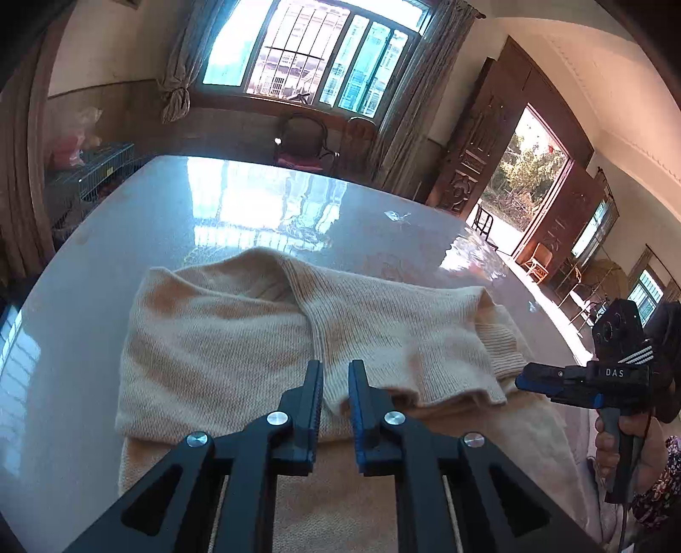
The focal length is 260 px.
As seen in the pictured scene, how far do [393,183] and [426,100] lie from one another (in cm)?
102.9

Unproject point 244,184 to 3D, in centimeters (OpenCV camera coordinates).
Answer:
(-18.7, -22.9, 47.7)

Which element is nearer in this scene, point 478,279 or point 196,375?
point 196,375

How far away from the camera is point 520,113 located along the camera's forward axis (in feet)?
6.706

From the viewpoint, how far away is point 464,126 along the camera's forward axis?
2190 millimetres

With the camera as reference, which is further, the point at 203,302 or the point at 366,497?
the point at 203,302

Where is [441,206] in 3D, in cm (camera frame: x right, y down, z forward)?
(129.3, -109.8, 289.0)

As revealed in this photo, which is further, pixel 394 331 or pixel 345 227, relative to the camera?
pixel 345 227

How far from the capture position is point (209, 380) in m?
0.152

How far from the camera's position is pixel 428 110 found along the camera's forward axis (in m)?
2.042

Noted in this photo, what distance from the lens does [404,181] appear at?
2637 mm

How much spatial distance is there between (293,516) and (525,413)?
0.268 meters

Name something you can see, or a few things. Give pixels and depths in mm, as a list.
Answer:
- cream knitted sweater (238,336): 188 mm

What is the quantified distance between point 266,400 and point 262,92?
2.837 m

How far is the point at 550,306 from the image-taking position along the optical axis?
287.5 centimetres

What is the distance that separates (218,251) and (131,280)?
11.9 cm

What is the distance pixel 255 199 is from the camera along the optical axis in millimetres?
441

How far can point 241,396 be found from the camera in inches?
6.00
